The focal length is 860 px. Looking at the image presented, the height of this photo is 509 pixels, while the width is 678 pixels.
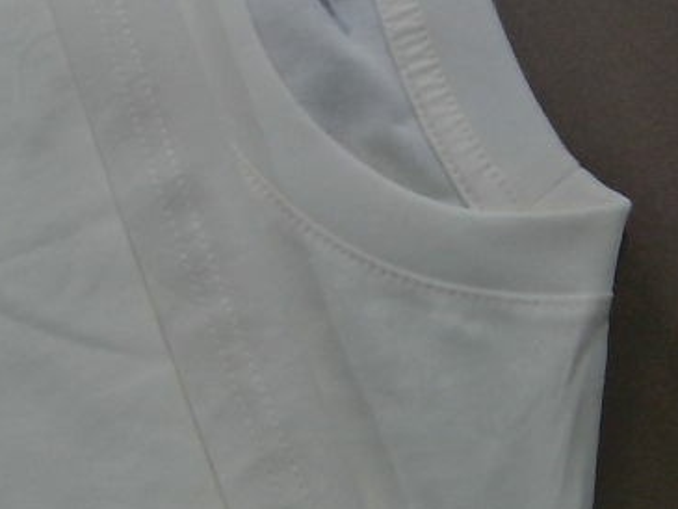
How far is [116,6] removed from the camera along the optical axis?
234mm

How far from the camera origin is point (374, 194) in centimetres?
22.1

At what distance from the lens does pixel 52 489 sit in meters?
0.224

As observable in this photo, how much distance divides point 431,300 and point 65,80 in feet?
0.384

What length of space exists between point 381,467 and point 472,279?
0.052 meters

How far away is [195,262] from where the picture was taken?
226 mm

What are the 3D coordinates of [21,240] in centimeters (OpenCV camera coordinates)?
(-8.8, -0.4, 23.2)

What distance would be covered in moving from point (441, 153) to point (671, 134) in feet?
0.180

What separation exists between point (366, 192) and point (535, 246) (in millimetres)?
43

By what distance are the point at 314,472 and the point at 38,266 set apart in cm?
9.3

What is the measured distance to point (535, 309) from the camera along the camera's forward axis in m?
0.214

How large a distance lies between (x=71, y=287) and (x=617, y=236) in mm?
141

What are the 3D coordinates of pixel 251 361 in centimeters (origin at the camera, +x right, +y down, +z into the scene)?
(-2.3, 2.8, 22.2)

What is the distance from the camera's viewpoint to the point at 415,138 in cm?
22.2

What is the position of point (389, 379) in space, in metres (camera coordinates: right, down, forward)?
(0.012, 0.031, 0.217)

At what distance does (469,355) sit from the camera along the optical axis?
21.5 cm

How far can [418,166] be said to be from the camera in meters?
0.221

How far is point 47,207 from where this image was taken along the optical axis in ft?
0.761
